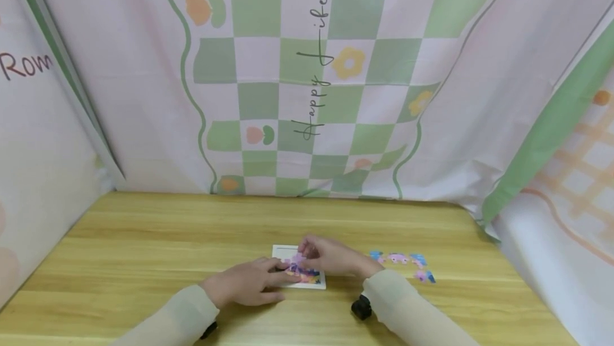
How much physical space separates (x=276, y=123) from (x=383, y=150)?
0.855ft

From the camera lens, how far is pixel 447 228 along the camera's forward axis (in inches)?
28.15

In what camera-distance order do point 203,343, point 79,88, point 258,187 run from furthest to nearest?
1. point 258,187
2. point 79,88
3. point 203,343

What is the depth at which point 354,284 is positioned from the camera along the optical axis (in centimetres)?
55.1

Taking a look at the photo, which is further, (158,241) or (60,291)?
(158,241)

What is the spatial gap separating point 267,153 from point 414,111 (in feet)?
1.097

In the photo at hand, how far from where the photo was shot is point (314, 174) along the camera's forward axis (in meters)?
0.694

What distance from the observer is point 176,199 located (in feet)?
2.332

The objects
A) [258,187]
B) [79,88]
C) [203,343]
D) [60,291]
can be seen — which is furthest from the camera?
[258,187]

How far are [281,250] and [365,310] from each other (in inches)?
8.23

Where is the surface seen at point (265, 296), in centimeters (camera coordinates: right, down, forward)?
(-7.3, 23.9, 45.9)

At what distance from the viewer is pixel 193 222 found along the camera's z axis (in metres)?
0.639

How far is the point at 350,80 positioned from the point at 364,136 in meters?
0.141

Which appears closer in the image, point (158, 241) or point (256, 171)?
point (158, 241)

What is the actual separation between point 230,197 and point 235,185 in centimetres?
5.3

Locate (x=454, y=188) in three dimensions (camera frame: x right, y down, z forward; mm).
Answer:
(381, 46, 755)

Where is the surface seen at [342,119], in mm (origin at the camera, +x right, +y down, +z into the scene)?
(72, -125, 589)

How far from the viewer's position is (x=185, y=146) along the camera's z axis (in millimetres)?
623

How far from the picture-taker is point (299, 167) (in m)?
0.675

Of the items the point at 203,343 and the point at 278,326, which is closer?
the point at 203,343

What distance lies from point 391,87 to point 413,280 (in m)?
0.432

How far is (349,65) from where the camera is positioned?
51.4 centimetres

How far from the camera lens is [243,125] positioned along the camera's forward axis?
1.954 feet
